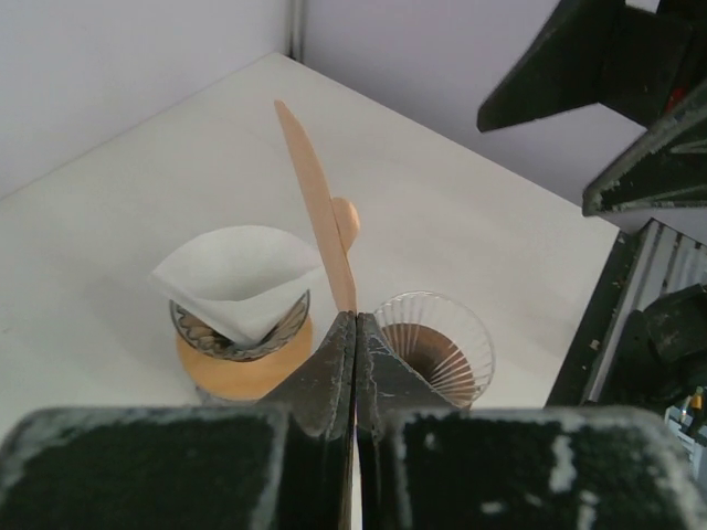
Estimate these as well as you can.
the spot at pixel (230, 393)/the spot at pixel (431, 173) closer to camera: spot at pixel (230, 393)
the spot at pixel (435, 401) z distance from camera (cm): 7.9
deeper of the spot at pixel (19, 409) and the spot at pixel (538, 231): spot at pixel (538, 231)
distance from the spot at pixel (19, 409) to the spot at pixel (162, 159) (cm): 38.6
the spot at pixel (435, 401) → the spot at pixel (230, 393) length (cm): 34.9
the spot at pixel (162, 159) depth from viewpoint (cm): 70.7
the spot at pixel (97, 157) camera range (cm): 69.2
